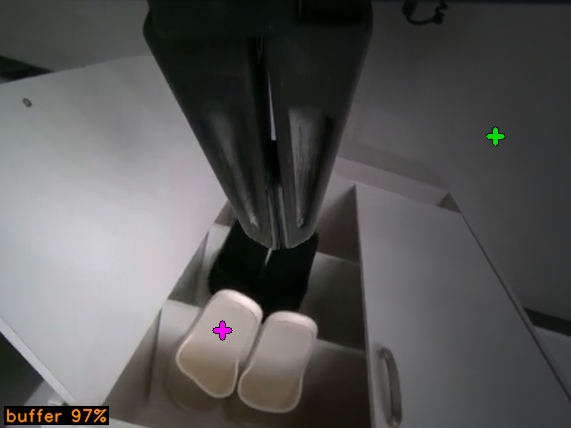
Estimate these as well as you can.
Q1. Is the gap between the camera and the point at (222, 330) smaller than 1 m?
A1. yes

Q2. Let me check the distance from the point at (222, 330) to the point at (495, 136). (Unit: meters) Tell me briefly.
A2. Around 0.84 m, point to point.

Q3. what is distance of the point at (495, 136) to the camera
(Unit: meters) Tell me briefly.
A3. Looks like 1.00 m.

